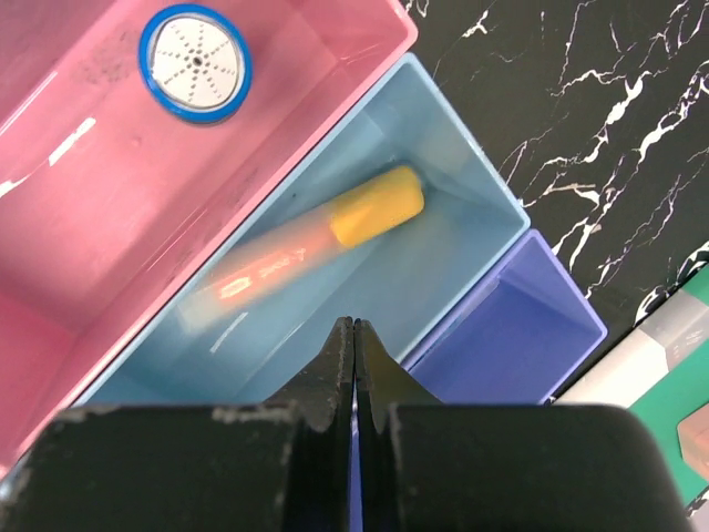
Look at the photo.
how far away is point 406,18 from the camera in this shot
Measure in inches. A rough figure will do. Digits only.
4
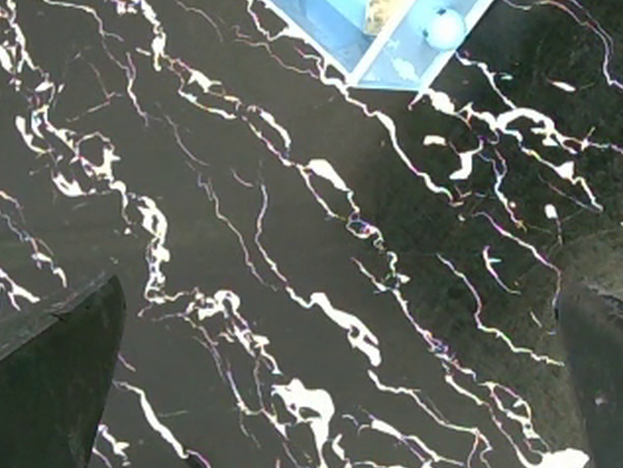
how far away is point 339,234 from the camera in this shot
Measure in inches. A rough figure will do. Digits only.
16
